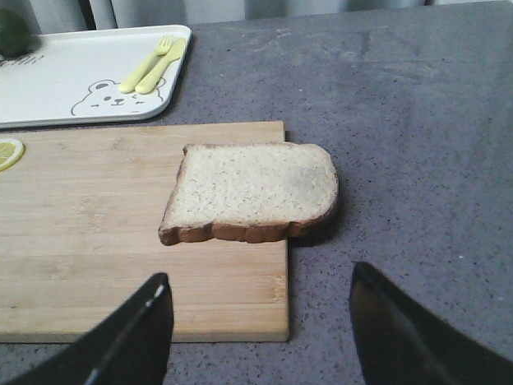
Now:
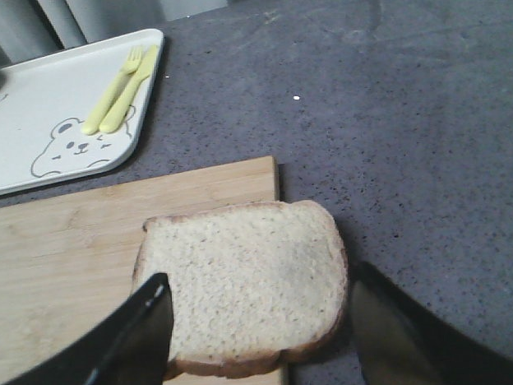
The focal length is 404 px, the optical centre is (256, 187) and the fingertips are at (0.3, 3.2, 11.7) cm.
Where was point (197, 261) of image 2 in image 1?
[228, 171]
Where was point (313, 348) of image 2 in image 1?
[312, 223]
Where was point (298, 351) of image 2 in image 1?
[301, 224]
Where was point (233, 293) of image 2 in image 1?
[256, 191]
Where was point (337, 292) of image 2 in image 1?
[330, 195]
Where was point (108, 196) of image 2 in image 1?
[147, 132]
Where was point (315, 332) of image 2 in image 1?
[313, 214]
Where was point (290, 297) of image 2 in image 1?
[297, 195]
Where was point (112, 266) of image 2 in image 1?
[153, 176]
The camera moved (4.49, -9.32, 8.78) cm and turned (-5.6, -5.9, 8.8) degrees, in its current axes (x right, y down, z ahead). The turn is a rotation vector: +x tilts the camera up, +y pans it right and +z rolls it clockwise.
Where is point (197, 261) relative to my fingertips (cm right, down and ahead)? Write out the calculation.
In image 1: (228, 171)
Lens distortion: small
Without the rotation = (228, 171) rotated by (5.6, 5.9, -8.8) degrees = (264, 133)
Parallax in y = 133 − 261 = -128 px
Pixels from centre = 133 − 187 = -54 px
Depth = (focal length × move down − pixels from centre × move ahead) ÷ parallax = (404 × (-9.32) − (-54) × 8.78) ÷ (-128) = (-3765.28 − (-474.12)) ÷ (-128) = -3291.16 ÷ (-128) = 25.7 cm
Right of the camera = (x − centre x) × depth ÷ focal length = (197 − 256) × 25.7 ÷ 404 = -3.8 cm
Down from the camera = (y − centre y) × depth ÷ focal length = (261 − 187) × 25.7 ÷ 404 = 4.7 cm
Offset = (right, down, depth) − fingertips = (-3.8, 4.7, 25.7) − (0.3, 3.2, 11.7) = (-4.1, 1.5, 14.0) cm
Between the fingers? no
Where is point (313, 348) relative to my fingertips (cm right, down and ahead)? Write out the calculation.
In image 1: (312, 223)
Lens distortion: small
Without the rotation = (312, 223) rotated by (5.6, 5.9, -8.8) degrees = (357, 171)
Parallax in y = 171 − 348 = -177 px
Pixels from centre = 171 − 187 = -16 px
Depth = (focal length × move down − pixels from centre × move ahead) ÷ parallax = (404 × (-9.32) − (-16) × 8.78) ÷ (-177) = (-3765.28 − (-140.48)) ÷ (-177) = -3624.8 ÷ (-177) = 20.5 cm
Right of the camera = (x − centre x) × depth ÷ focal length = (313 − 256) × 20.5 ÷ 404 = 2.9 cm
Down from the camera = (y − centre y) × depth ÷ focal length = (348 − 187) × 20.5 ÷ 404 = 8.2 cm
Offset = (right, down, depth) − fingertips = (2.9, 8.2, 20.5) − (0.3, 3.2, 11.7) = (2.6, 5.0, 8.8) cm
Between the fingers? no
